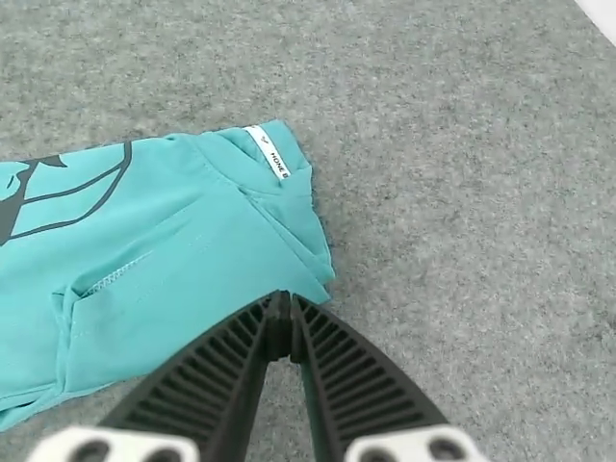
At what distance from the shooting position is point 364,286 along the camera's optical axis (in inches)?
10.62

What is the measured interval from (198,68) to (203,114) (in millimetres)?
41

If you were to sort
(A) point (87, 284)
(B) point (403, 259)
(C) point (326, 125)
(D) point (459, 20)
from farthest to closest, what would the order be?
1. (D) point (459, 20)
2. (C) point (326, 125)
3. (B) point (403, 259)
4. (A) point (87, 284)

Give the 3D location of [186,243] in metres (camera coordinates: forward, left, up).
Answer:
(0.232, 0.071, -0.006)

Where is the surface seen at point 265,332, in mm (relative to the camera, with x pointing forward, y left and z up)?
(118, 15, -27)

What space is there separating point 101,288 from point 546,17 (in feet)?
1.504

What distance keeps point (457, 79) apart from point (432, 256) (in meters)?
0.168

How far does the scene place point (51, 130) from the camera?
275mm

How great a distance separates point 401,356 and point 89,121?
24.6 cm

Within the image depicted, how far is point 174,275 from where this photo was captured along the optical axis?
0.711 ft

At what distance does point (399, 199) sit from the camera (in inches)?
11.90

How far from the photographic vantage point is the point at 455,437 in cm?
7.5

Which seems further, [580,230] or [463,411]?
[580,230]

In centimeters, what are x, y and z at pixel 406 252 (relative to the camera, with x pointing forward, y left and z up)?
(28.6, -5.8, -1.4)

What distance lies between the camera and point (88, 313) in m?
0.202

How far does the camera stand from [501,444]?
244 mm

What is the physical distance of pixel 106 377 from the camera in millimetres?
201

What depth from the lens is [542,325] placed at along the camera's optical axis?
28.1cm

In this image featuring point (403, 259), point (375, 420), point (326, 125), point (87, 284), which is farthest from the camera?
point (326, 125)

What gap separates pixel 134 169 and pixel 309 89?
0.145 metres

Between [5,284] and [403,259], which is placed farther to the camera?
[403,259]

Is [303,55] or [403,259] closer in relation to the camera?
[403,259]

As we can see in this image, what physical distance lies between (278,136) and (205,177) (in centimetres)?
5.8
